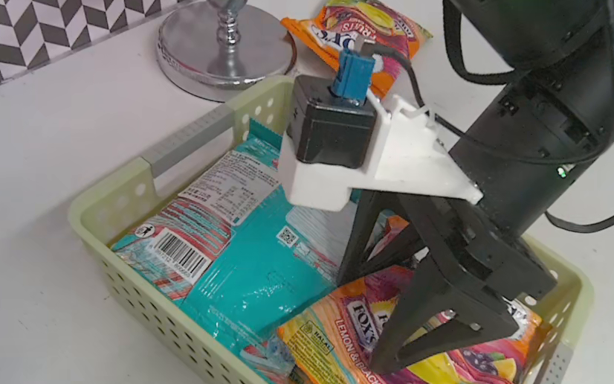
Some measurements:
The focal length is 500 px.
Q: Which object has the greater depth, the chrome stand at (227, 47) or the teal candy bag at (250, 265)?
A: It would be the chrome stand.
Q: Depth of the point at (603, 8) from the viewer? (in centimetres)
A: Close to 19.7 centimetres.
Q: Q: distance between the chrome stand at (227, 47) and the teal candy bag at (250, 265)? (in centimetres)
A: It's about 30.5 centimetres.
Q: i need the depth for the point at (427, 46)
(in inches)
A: Depth: 26.0 inches.
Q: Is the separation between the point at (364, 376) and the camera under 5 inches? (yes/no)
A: No
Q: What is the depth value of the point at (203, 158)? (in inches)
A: Close to 15.7 inches.
